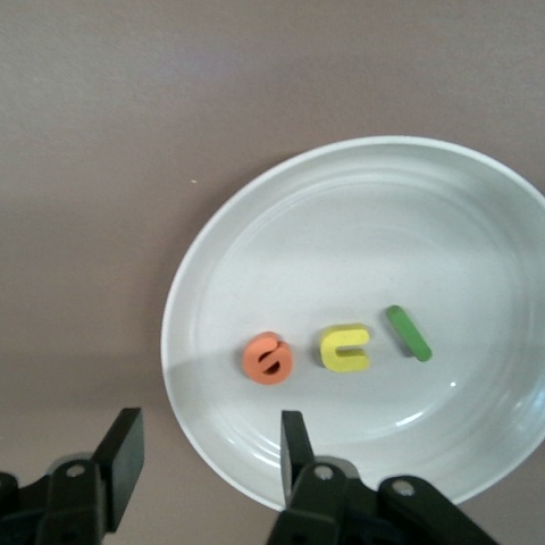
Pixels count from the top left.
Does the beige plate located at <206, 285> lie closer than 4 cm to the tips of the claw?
Nope

